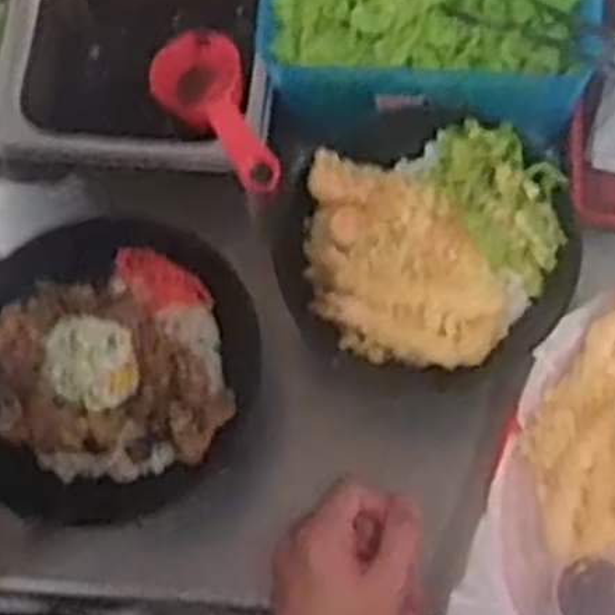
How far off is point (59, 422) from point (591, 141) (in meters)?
0.387

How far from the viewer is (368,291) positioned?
2.051 ft

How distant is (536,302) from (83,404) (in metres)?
0.278

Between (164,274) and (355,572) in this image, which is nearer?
(355,572)

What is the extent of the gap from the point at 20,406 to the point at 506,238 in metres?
0.308

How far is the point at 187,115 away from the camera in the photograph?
71.4 cm

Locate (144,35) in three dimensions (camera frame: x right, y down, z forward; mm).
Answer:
(-114, -191, 745)

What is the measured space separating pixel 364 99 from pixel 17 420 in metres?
0.289

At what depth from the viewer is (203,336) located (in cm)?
66.2

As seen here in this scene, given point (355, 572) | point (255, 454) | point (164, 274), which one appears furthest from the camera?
point (255, 454)

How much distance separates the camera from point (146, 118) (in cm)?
74.1

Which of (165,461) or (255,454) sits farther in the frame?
(255,454)

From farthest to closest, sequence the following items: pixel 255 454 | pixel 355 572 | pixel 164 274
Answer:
pixel 255 454
pixel 164 274
pixel 355 572

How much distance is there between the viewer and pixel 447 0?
70.1 centimetres

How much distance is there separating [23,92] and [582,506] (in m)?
0.442

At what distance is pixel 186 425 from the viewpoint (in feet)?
2.079

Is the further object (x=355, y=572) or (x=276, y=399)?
(x=276, y=399)

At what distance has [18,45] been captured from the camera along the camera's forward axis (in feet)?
2.333

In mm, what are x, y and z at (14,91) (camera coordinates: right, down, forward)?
(-191, -141, 702)

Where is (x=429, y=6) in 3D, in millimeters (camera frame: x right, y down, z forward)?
(82, -203, 697)

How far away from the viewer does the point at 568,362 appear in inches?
25.23

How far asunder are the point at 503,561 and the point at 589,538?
56mm

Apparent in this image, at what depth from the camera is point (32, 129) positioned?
0.699 metres
